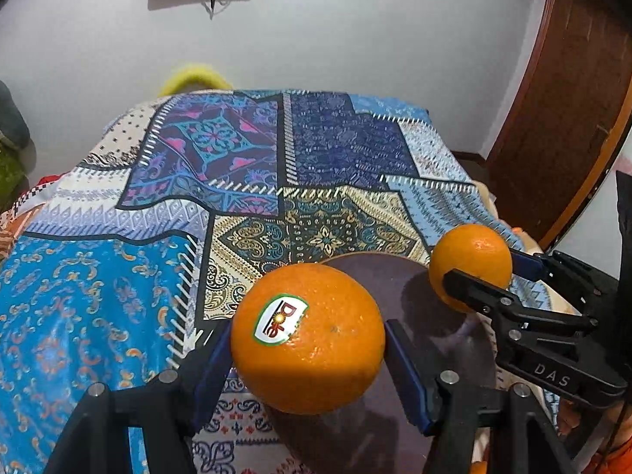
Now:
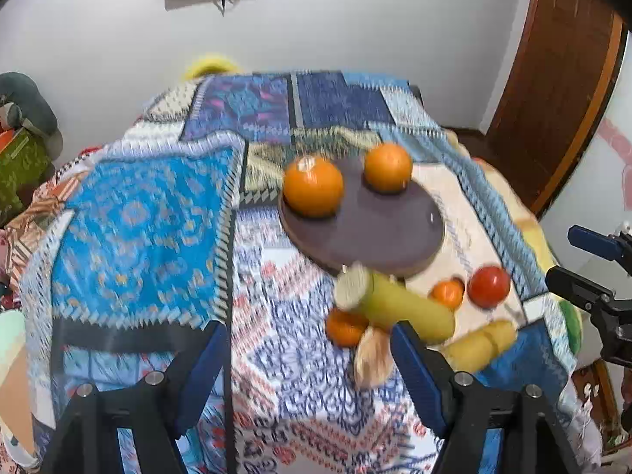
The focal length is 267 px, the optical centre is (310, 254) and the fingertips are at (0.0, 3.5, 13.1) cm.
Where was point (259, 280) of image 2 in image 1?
out of view
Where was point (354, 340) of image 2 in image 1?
out of view
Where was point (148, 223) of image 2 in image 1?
[70, 374]
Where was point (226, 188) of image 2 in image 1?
[173, 320]
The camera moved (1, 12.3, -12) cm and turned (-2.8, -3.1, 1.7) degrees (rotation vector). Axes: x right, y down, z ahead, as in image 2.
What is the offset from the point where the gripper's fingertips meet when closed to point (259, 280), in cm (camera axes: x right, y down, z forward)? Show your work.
Same point in image 1: out of view, so can't triangulate
Estimated depth ≈ 24.1 cm
Right of the camera ≈ -4.8 cm
Down from the camera ≈ 2.4 cm
Offset = (right, down, depth) - fingertips = (-4.8, 2.4, 24.1) - (0.0, 3.5, 13.1) = (-4.8, -1.1, 11.0) cm
If I closed now, would that point be between the fingertips? no
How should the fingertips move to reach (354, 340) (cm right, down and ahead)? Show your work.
Same point in image 1: out of view, so can't triangulate
Estimated depth ≈ 20.1 cm
Right of the camera ≈ 3.5 cm
Down from the camera ≈ 6.8 cm
Offset = (right, down, depth) - fingertips = (3.5, 6.8, 20.1) - (0.0, 3.5, 13.1) = (3.5, 3.3, 7.0) cm
If I closed now, would that point be between the fingertips? no
